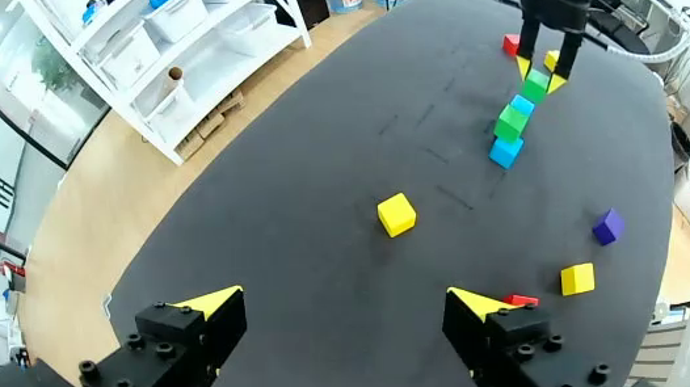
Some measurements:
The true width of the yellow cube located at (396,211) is 3.4 cm.
